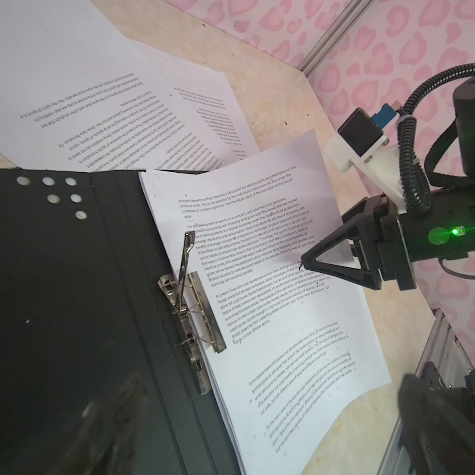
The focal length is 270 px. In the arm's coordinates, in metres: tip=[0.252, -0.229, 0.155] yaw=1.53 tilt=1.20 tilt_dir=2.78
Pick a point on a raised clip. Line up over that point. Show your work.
Raised clip: at (196, 306)
Where the gripper would land: (133, 417)
Error right in the picture ≈ 0.026 m
Error up in the picture ≈ 0.076 m
Picture right, in the arm's axes = (cos(yaw), sin(yaw)) = (cos(1.53), sin(1.53)) = (0.041, 0.999)
Picture up, in the arm's axes = (-sin(yaw), cos(yaw)) = (-0.999, 0.041)
Move = error right × picture right + error up × picture up = 0.026 × (0.041, 0.999) + 0.076 × (-0.999, 0.041) = (-0.075, 0.029) m
New position = tip + move = (0.252, -0.229) + (-0.075, 0.029) = (0.177, -0.200) m
Distance to move = √((-0.075)² + 0.029²) = 0.080 m
Lined up to begin with (within 0.02 m)? 0.080 ≥ 0.02, so no
